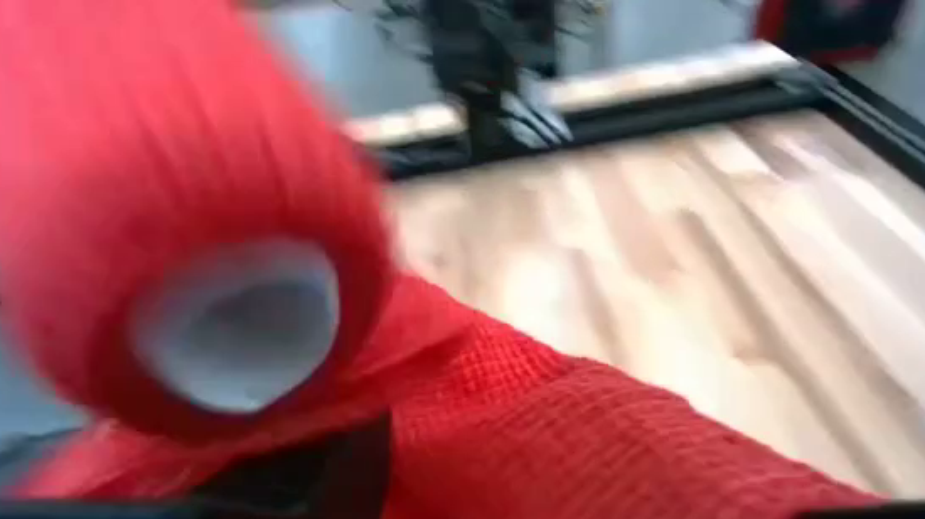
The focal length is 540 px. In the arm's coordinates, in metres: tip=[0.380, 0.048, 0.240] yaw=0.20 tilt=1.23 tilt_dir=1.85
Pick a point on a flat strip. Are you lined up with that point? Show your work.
Flat strip: at (602, 455)
Where the gripper would land if lowered straight down: below the picture
Error right in the picture ~ 0.019 m
Error up in the picture ~ -0.021 m, ignoring height (the point only appears above the landing spot because of the viewpoint)
Picture right, in the arm's axes = (cos(yaw), sin(yaw)) = (cos(0.20), sin(0.20)) = (0.980, 0.199)
Picture up, in the arm's axes = (-sin(yaw), cos(yaw)) = (-0.199, 0.980)
Move = error right * picture right + error up * picture up = 0.019 * (0.980, 0.199) + (-0.021) * (-0.199, 0.980) = (0.023, -0.017) m
New position = tip + move = (0.380, 0.048) + (0.023, -0.017) = (0.403, 0.031) m
Distance to move = sqrt(0.023**2 + (-0.017)**2) = 0.029 m
Lined up (within 0.02 m)? 0.029 >= 0.02, so no
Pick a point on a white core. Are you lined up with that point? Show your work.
White core: at (229, 321)
Where the gripper would land if lowered straight down: below the picture
Error right in the picture ~ -0.027 m
Error up in the picture ~ -0.021 m, ignoring height (the point only appears above the landing spot because of the viewpoint)
Picture right, in the arm's axes = (cos(yaw), sin(yaw)) = (cos(0.20), sin(0.20)) = (0.980, 0.199)
Picture up, in the arm's axes = (-sin(yaw), cos(yaw)) = (-0.199, 0.980)
Move = error right * picture right + error up * picture up = -0.027 * (0.980, 0.199) + (-0.021) * (-0.199, 0.980) = (-0.022, -0.026) m
New position = tip + move = (0.380, 0.048) + (-0.022, -0.026) = (0.358, 0.022) m
Distance to move = sqrt((-0.022)**2 + (-0.026)**2) = 0.034 m
Lined up (within 0.02 m)? 0.034 >= 0.02, so no
